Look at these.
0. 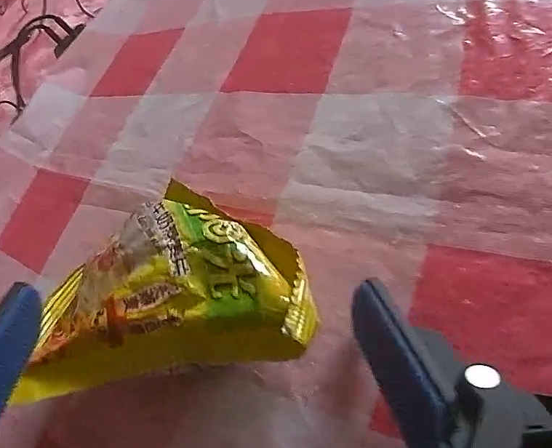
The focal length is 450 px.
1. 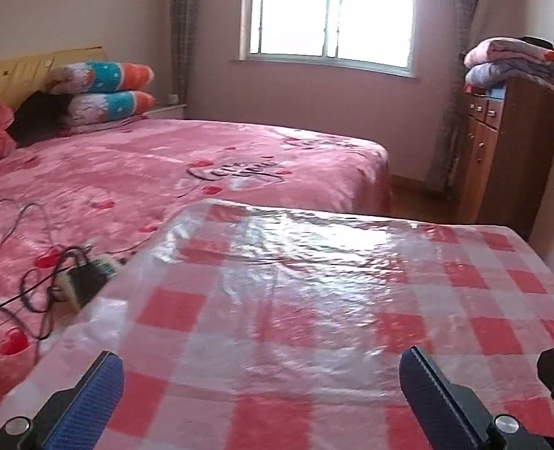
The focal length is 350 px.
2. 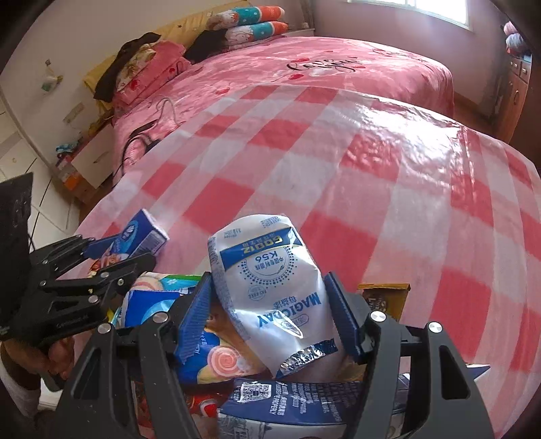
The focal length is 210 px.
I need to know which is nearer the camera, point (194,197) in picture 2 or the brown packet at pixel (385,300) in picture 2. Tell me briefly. Pretty sure it's the brown packet at pixel (385,300) in picture 2.
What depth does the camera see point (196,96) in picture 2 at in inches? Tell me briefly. 28.1 inches, roughly.
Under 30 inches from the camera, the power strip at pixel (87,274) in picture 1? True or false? true
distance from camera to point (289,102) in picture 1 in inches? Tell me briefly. It's 105.9 inches away.
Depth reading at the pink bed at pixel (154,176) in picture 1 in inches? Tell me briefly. Estimated at 38.0 inches.
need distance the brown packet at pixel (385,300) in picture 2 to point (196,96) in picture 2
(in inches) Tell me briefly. Roughly 36.6 inches in a straight line.
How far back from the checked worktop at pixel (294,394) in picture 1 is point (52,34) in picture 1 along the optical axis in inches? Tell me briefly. About 60.9 inches.
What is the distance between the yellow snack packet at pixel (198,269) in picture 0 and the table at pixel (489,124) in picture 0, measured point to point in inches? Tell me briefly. I get 4.2 inches.
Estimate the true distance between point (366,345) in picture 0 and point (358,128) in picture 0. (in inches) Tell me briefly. My estimate is 3.4 inches.
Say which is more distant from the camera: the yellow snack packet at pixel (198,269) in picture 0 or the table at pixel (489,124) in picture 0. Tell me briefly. I'd go with the table.
